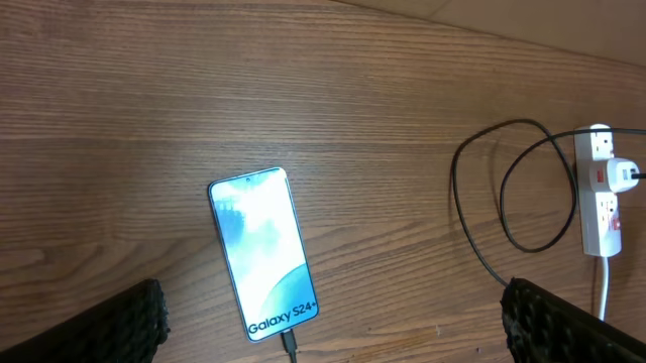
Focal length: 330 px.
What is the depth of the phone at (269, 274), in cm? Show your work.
True size ≈ 15.5 cm
Edge pixels: (245, 175), (283, 329)
Size in the image = √((283 − 245)² + (329 − 175)²) = 159 px
Depth = focal length × true size / size in the image = 330 × 15.5 / 159 = 32.2 cm
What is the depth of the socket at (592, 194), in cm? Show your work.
True size ≈ 5.3 cm
Edge pixels: (579, 196), (615, 193)
Size in the image = √((615 − 579)² + (196 − 193)²) = 36 px
Depth = focal length × true size / size in the image = 330 × 5.3 / 36 = 48.6 cm
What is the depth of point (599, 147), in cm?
50.3
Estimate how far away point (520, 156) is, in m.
0.45
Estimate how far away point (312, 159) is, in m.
0.35
